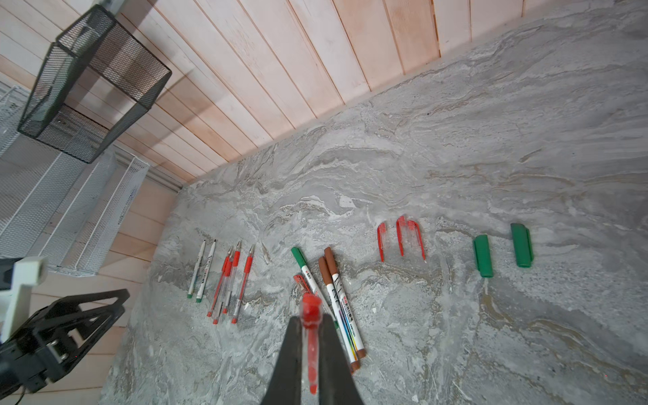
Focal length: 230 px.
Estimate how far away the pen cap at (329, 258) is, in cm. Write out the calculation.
Physical size ≈ 3.8 cm
Endpoints: (326, 248), (334, 273)
Size in pixels = √((334 − 326)² + (273 − 248)²) = 26 px
Distance = focal length × physical size / size in pixels = 230 × 3.8 / 26 = 33.6 cm
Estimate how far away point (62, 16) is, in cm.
43.7
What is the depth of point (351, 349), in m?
0.276
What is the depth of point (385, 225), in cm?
32.8
